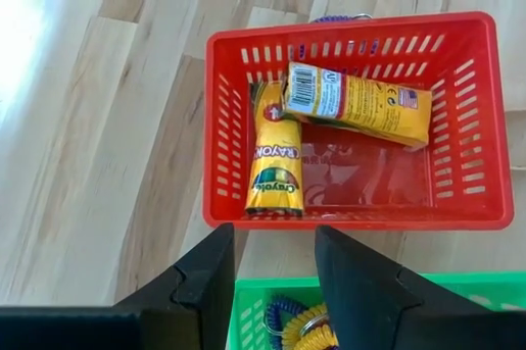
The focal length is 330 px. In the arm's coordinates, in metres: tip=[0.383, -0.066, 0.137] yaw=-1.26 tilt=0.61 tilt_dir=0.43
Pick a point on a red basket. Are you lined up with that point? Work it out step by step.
Red basket: at (378, 187)
Going straight down, the gripper lands at: (274, 258)
Offset right in the image ~ 0.070 m
Offset up in the image ~ 0.045 m
Image right, in the arm's axes = (cos(yaw), sin(yaw)) = (cos(-1.26), sin(-1.26)) = (0.306, -0.952)
Image up, in the arm's axes = (-sin(yaw), cos(yaw)) = (0.952, 0.306)
Move = offset right * image right + offset up * image up = 0.070 * (0.306, -0.952) + 0.045 * (0.952, 0.306) = (0.064, -0.053) m
New position = tip + move = (0.383, -0.066) + (0.064, -0.053) = (0.447, -0.119) m
Length of the move = sqrt(0.064**2 + (-0.053)**2) = 0.083 m
Lined up (within 0.02 m)? 0.083 >= 0.02, so no
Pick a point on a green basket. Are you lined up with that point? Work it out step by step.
Green basket: at (505, 291)
Going straight down, the gripper lands at: (274, 258)
Offset right in the image ~ 0.117 m
Offset up in the image ~ -0.020 m
Image right, in the arm's axes = (cos(yaw), sin(yaw)) = (cos(-1.26), sin(-1.26)) = (0.306, -0.952)
Image up, in the arm's axes = (-sin(yaw), cos(yaw)) = (0.952, 0.306)
Move = offset right * image right + offset up * image up = 0.117 * (0.306, -0.952) + (-0.020) * (0.952, 0.306) = (0.017, -0.118) m
New position = tip + move = (0.383, -0.066) + (0.017, -0.118) = (0.400, -0.184) m
Length of the move = sqrt(0.017**2 + (-0.118)**2) = 0.119 m
Lined up (within 0.02 m)? 0.119 >= 0.02, so no
